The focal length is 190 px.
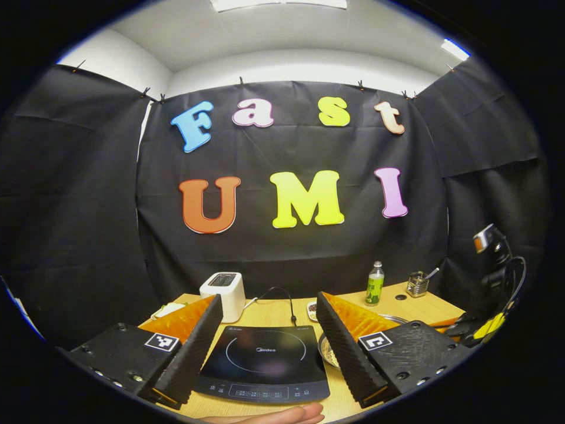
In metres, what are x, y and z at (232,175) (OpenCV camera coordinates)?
(-0.248, -0.208, 0.892)

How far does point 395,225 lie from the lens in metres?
0.858

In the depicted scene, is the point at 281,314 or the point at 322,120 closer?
the point at 281,314

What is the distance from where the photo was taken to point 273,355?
0.329 metres

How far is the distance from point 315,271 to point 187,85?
1.653m

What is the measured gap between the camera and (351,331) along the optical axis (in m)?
0.079

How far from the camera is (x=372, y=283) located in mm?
584

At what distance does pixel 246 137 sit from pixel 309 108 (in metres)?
0.415

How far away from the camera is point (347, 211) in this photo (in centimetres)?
88.7

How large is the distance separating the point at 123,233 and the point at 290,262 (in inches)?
33.83

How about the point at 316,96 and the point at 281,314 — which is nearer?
the point at 281,314

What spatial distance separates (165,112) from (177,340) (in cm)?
133.6

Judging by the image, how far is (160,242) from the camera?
0.823 metres

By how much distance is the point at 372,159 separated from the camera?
90.8 centimetres

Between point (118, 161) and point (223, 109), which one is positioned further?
point (223, 109)

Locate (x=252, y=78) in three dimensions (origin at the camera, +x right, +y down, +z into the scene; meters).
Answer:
(-0.190, -1.035, 0.956)

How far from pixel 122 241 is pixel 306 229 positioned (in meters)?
0.929

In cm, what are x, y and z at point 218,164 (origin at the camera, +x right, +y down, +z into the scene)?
(-32.6, -27.6, 89.2)

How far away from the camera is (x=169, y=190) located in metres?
0.853

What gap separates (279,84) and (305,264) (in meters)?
1.191

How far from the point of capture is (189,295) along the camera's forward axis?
0.738 metres
